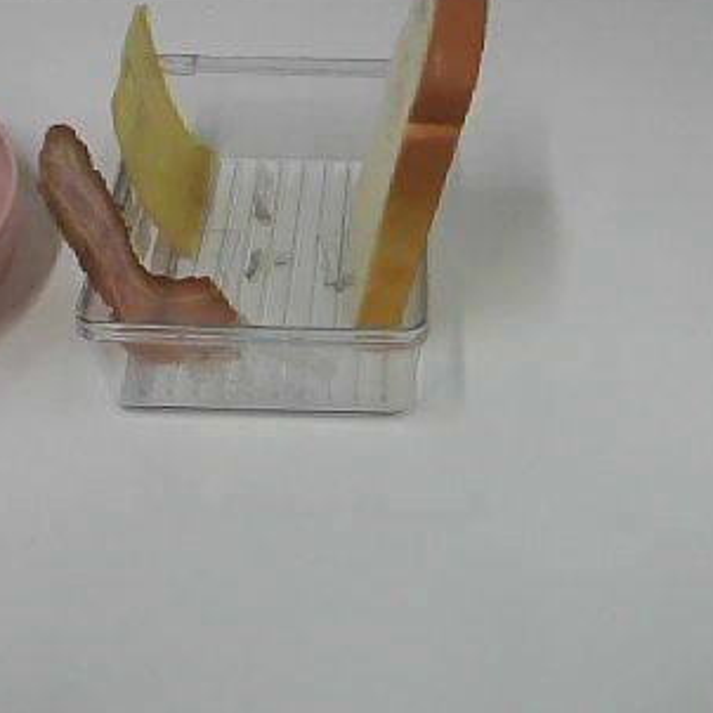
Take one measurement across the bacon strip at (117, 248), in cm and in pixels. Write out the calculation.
Physical size ≈ 8.0 cm
Edge pixels: (38, 162), (188, 325)
Apparent size = sqrt((188 - 38)^2 + (325 - 162)^2) = 222 px
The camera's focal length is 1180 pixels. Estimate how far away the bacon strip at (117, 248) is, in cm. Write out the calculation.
Depth = focal length * physical size / apparent size = 1180 * 8.0 / 222 = 42.5 cm
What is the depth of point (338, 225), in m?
0.551
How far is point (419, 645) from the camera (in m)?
0.404
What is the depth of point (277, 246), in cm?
54.1
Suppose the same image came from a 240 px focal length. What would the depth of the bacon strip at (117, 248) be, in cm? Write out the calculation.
Depth = focal length * physical size / apparent size = 240 * 8.0 / 222 = 8.6 cm
